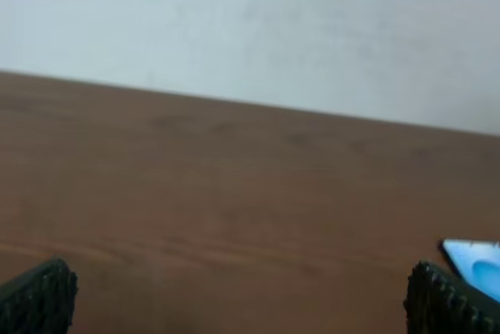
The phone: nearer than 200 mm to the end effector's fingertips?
No

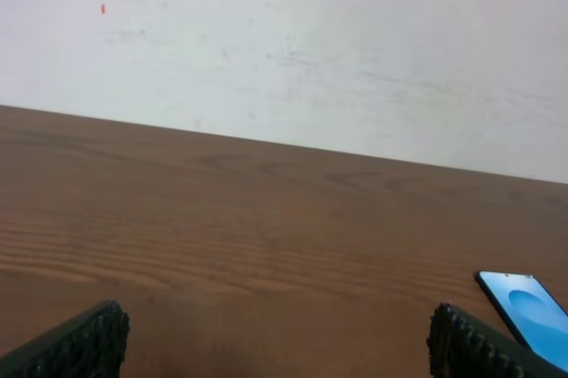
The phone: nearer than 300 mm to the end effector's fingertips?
No

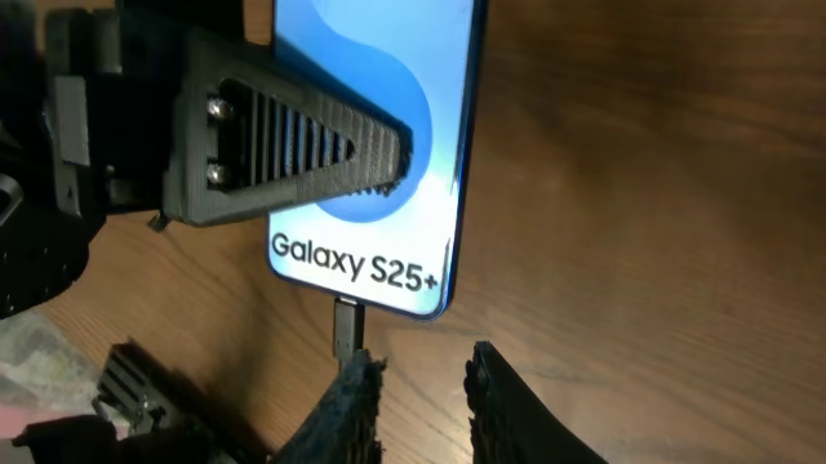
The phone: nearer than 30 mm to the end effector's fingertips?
No

